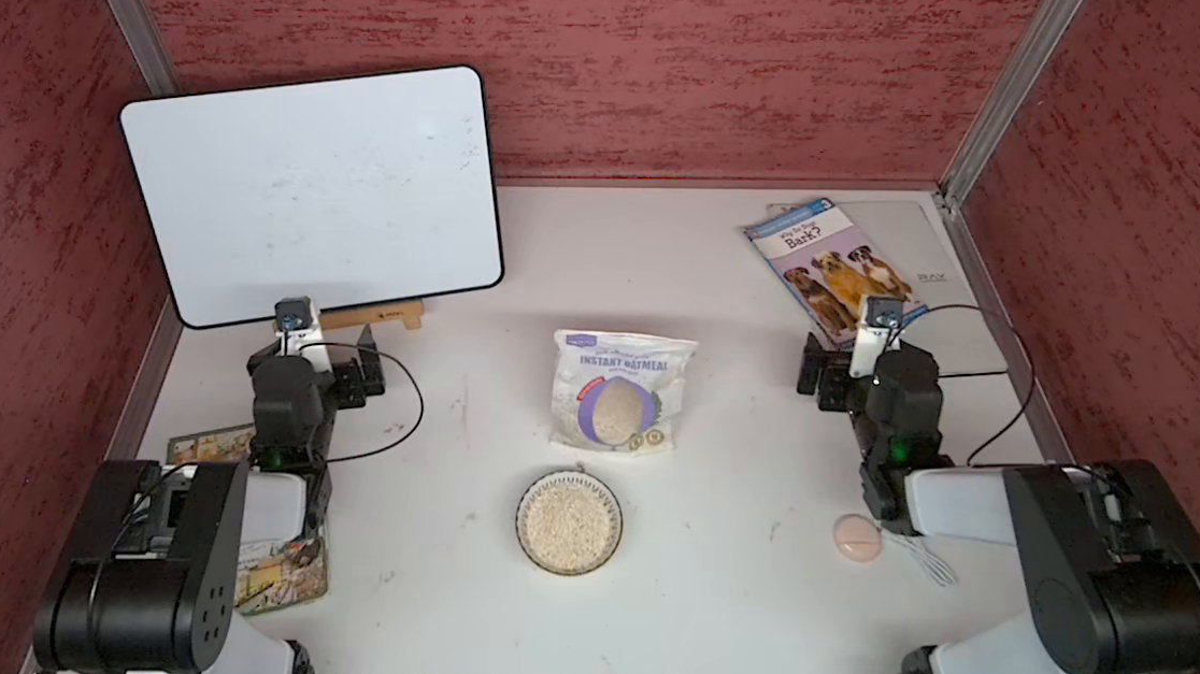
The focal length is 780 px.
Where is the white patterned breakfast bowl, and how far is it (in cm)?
(570, 521), 83.9 cm
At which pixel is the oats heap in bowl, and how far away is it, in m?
(569, 521), 0.839 m
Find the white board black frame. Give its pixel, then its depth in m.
(272, 200), 0.946 m
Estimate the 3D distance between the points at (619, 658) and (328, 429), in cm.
38.4
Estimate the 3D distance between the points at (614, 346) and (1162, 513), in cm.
46.5
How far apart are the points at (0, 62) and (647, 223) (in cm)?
83.2
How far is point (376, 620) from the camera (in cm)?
82.8
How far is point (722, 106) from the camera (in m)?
1.157
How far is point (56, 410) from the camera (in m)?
0.889
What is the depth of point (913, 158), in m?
1.232
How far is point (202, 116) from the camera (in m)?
0.888
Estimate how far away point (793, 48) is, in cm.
107.7
